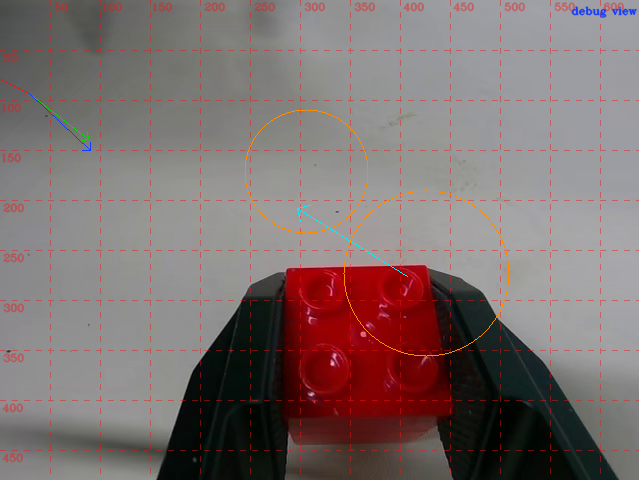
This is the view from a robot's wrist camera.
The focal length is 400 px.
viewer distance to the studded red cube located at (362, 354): 75 millimetres.
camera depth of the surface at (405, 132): 164 millimetres.
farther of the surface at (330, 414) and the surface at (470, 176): The surface at (470, 176).
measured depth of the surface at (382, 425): 77 millimetres.
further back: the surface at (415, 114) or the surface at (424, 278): The surface at (415, 114).
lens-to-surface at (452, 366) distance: 70 millimetres.
